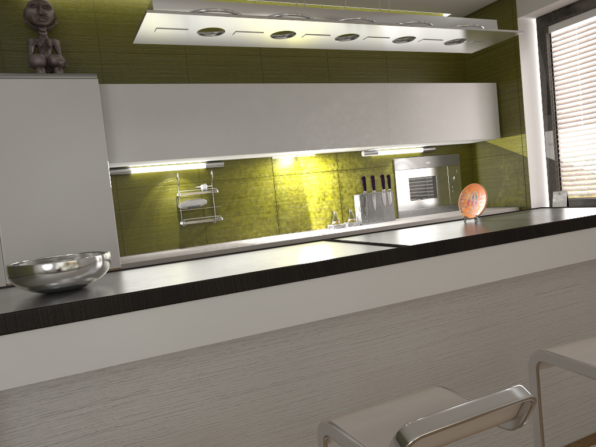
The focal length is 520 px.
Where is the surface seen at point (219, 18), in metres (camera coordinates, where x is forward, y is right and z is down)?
(1.77, -0.27, -0.70)

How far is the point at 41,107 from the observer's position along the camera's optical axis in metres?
2.57

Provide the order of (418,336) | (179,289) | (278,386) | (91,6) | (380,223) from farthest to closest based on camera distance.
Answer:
(380,223) > (91,6) > (418,336) > (278,386) > (179,289)

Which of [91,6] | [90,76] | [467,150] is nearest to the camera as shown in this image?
[90,76]

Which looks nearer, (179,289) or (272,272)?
(179,289)

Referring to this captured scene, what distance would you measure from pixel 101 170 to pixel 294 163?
4.62 ft

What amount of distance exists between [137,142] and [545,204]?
3.01 meters

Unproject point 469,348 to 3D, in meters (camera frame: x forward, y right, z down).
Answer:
(2.27, 0.76, 0.55)

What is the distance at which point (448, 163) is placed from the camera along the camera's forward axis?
4.24 m

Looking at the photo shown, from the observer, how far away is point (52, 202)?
2593 millimetres

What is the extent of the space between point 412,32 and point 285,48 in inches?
64.3

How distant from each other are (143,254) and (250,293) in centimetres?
179

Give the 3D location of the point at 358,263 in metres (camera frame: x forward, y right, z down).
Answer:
(1.78, 0.21, 0.14)

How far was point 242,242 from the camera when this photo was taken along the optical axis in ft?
10.9

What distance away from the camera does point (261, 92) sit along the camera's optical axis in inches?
126

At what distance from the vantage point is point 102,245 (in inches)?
106

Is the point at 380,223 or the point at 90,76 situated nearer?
the point at 90,76

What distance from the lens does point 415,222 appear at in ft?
11.7

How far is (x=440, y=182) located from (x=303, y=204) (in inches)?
49.3

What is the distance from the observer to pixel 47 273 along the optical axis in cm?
154

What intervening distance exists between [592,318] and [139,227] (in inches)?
102

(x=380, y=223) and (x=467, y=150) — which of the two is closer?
(x=380, y=223)

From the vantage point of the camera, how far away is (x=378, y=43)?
228 cm
